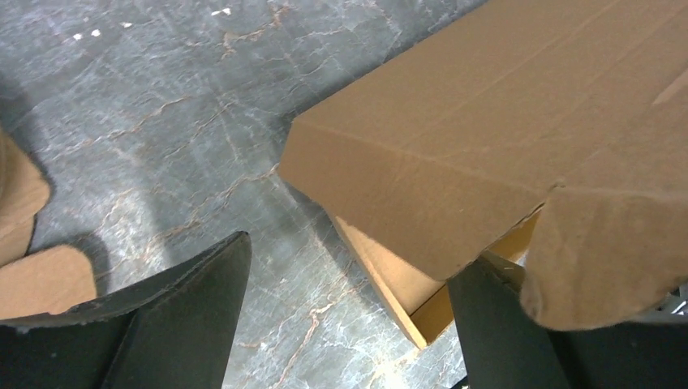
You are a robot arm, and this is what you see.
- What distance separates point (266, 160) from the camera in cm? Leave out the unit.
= 19.5
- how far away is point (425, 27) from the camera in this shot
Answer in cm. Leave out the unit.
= 22.8
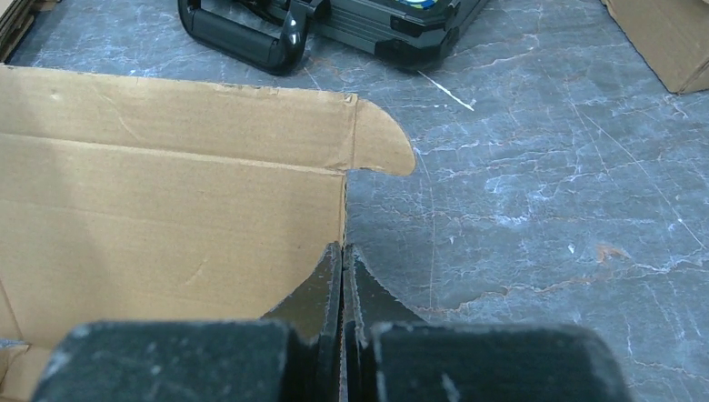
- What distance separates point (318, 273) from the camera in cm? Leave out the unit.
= 11.0
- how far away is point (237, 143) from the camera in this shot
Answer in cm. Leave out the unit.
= 15.3
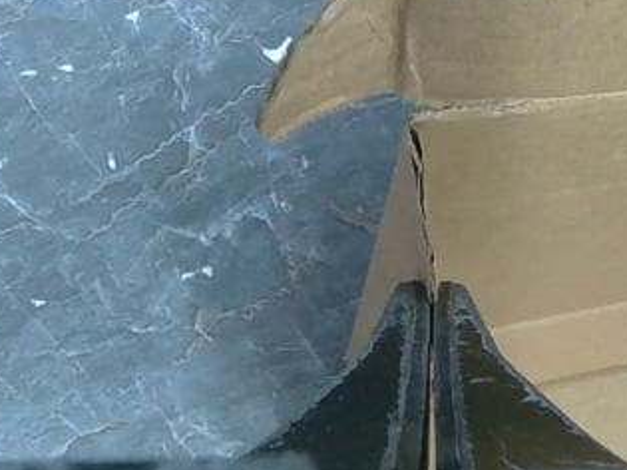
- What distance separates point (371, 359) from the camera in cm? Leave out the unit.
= 10.8
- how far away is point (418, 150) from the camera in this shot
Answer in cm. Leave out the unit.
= 14.1
